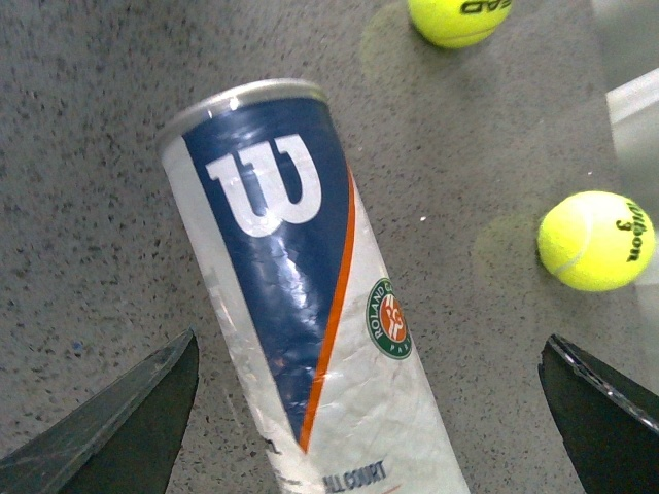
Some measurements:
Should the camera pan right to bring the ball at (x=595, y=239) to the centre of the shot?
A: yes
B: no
A
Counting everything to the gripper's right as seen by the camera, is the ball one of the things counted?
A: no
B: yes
B
